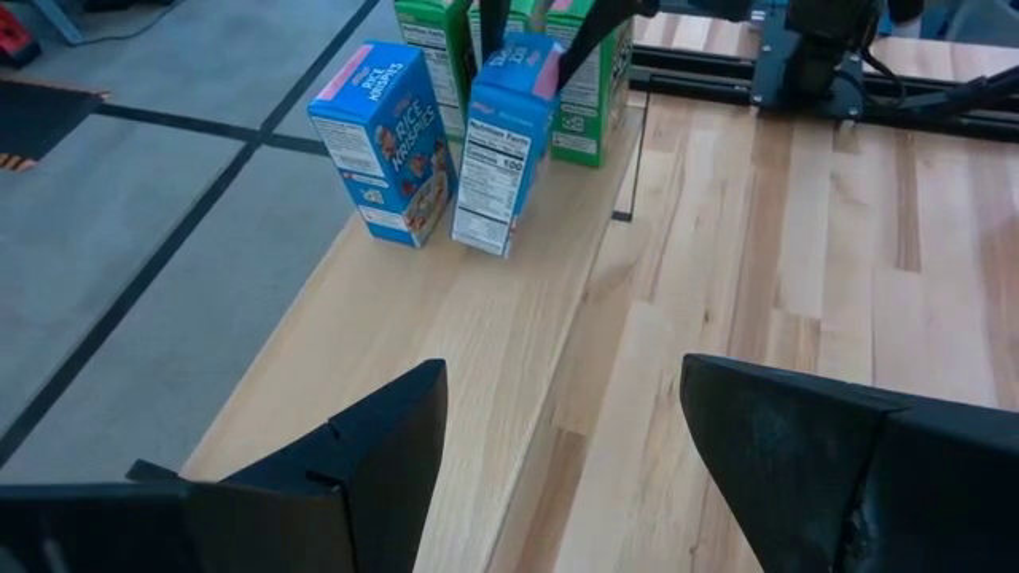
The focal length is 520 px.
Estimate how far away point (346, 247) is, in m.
0.393
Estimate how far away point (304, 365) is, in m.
0.342
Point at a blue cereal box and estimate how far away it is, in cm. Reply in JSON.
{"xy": [373, 112], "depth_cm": 29.4}
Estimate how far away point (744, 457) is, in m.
0.080
